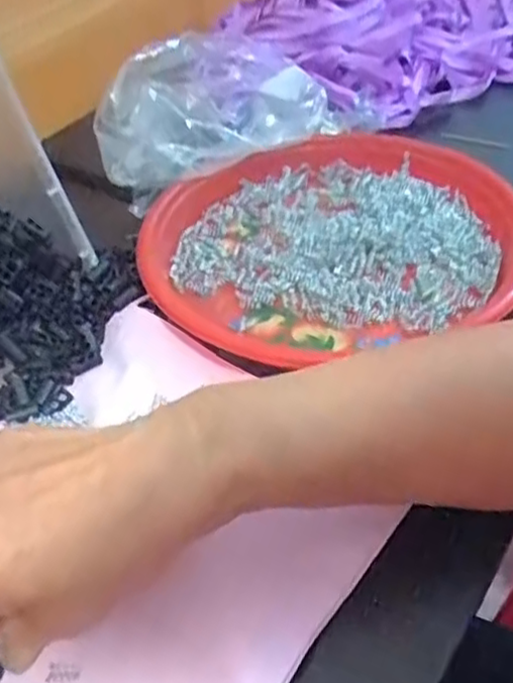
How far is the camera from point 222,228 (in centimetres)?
47.3

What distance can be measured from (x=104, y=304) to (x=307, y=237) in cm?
13.5

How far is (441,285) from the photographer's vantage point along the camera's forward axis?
0.408 meters

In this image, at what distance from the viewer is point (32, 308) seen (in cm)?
42.0

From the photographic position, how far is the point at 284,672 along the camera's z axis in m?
0.269

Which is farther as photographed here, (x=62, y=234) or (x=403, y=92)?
(x=403, y=92)

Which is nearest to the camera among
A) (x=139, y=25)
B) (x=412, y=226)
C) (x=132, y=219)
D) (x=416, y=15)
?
(x=412, y=226)

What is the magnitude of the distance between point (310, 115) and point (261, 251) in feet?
0.444

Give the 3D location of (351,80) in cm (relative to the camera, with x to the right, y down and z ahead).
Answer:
(7.7, -21.2, 56.4)

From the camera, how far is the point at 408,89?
0.563 metres

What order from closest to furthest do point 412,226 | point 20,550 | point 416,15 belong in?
point 20,550
point 412,226
point 416,15

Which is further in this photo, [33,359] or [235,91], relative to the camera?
[235,91]

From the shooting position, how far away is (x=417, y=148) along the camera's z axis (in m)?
0.494

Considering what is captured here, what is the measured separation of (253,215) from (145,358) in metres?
0.150

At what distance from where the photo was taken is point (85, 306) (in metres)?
0.426

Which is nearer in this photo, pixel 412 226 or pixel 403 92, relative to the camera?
pixel 412 226

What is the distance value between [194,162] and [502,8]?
33.2 centimetres

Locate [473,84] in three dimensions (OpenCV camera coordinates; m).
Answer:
(0.183, -0.218, 0.590)

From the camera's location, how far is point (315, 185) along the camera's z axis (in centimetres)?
51.2

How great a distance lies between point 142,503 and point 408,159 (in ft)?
1.136

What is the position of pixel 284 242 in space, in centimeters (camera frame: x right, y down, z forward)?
(1.8, -6.4, 44.9)

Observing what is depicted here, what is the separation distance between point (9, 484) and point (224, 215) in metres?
0.287

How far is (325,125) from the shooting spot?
55.3 cm
